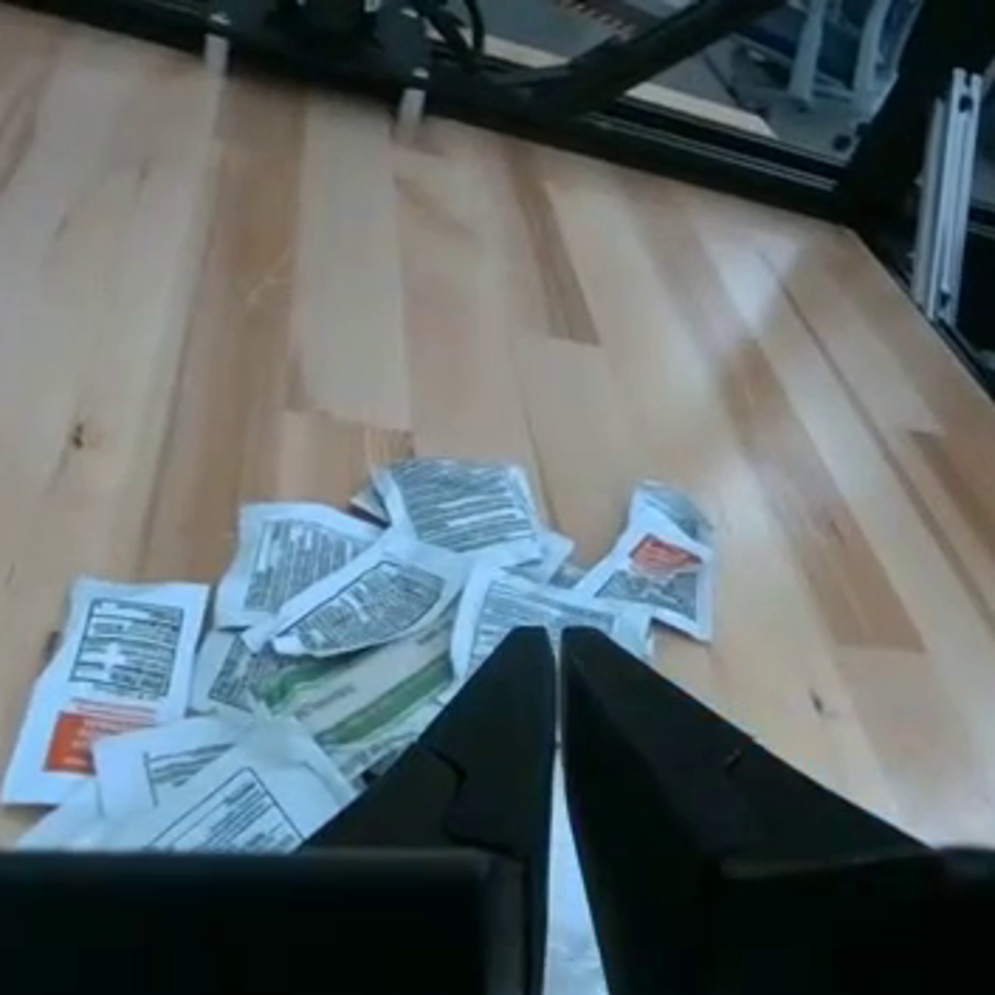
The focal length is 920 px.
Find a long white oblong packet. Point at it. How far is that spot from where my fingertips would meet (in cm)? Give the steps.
Where the fingertips would meet: at (561, 675), depth ≈ 11.0 cm
Long white oblong packet: at (116, 677), depth ≈ 21.0 cm
Ahead = object depth − fingertip depth = 21.0 − 11.0 = 10.0 cm
Right of the fingertips ≈ -9.3 cm
Down from the fingertips ≈ 1.9 cm
Total distance = √(ahead² + right² + down²) = √(10.0² + (-9.3)² + 1.9²) = 13.8 cm
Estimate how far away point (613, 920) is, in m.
0.083
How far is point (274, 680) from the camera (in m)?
0.211
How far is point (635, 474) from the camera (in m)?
0.334
